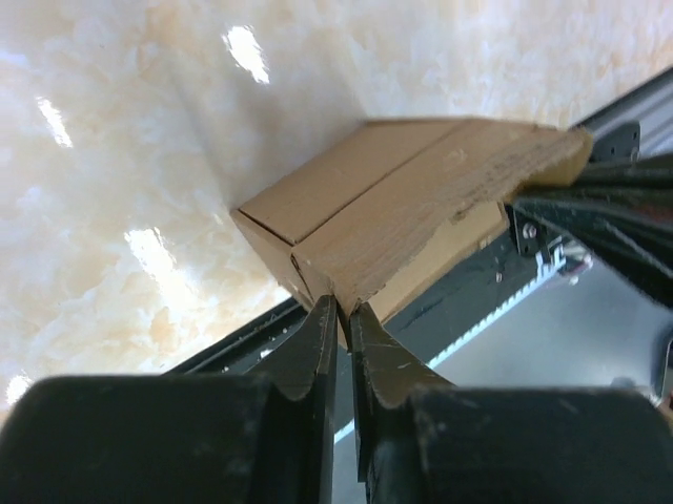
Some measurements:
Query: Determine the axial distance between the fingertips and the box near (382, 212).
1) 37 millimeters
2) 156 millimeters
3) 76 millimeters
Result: 1)
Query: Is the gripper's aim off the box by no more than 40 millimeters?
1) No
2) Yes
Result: 2)
